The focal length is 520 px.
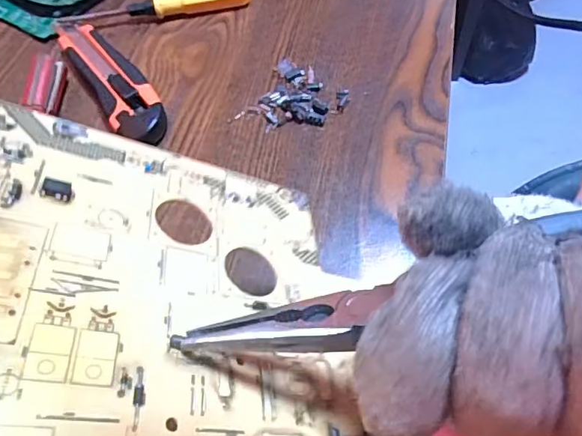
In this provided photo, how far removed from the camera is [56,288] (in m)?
0.173

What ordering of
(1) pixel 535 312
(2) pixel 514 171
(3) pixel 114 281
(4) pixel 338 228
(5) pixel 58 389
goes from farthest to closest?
(2) pixel 514 171, (4) pixel 338 228, (3) pixel 114 281, (5) pixel 58 389, (1) pixel 535 312

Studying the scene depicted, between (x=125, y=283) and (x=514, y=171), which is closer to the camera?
(x=125, y=283)

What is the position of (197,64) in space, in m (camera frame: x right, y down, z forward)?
(-0.076, -0.127, 0.421)

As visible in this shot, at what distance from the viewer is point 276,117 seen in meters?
0.386

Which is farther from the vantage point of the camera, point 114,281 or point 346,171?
point 346,171

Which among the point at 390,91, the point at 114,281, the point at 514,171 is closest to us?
the point at 114,281

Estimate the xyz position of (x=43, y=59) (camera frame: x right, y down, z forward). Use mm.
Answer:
(-184, -120, 395)

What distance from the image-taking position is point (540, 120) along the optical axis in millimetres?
1280

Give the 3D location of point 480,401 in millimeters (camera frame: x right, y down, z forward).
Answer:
(44, 42, 121)

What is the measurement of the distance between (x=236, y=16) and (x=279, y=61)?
0.237 feet

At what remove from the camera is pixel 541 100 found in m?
1.282

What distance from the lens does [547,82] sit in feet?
4.171

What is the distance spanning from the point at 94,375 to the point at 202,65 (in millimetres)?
310

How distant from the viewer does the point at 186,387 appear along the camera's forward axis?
0.173 m

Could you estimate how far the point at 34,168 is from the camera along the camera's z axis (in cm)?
19.8

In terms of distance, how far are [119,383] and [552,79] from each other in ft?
4.558

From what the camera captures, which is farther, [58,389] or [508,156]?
[508,156]

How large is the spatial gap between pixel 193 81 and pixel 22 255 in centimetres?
26.6

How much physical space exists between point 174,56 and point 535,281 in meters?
0.375

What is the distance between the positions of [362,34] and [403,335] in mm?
354

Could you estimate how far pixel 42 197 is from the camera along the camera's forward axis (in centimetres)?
19.2

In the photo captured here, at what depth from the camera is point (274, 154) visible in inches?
14.67
